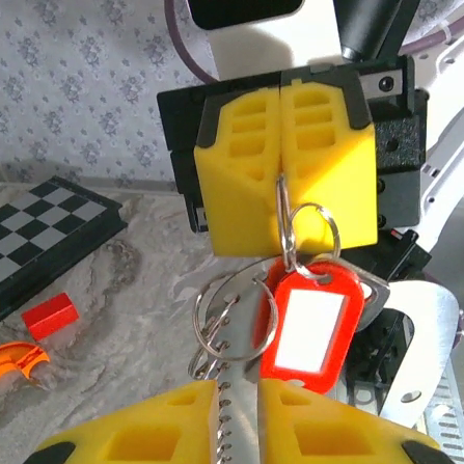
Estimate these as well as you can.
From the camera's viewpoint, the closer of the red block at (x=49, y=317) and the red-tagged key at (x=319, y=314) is the red-tagged key.
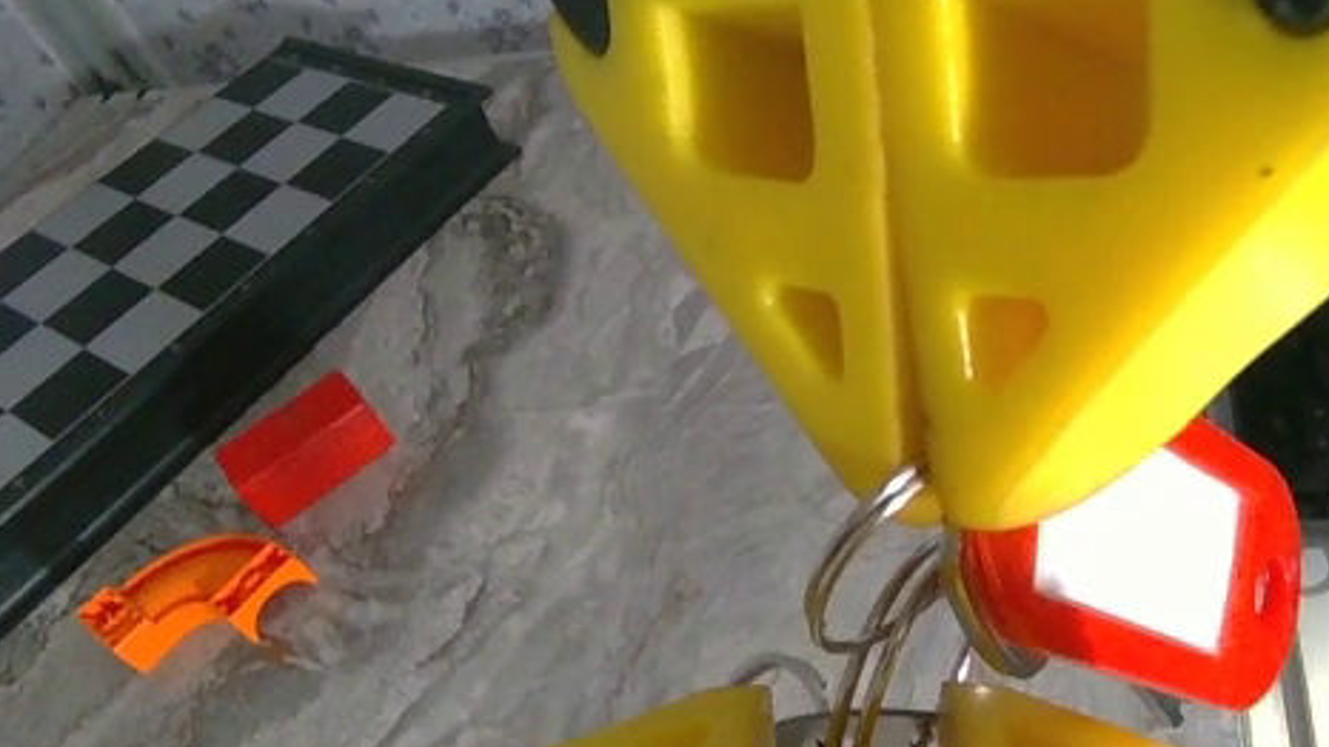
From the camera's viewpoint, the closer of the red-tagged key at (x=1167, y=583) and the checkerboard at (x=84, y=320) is the red-tagged key.
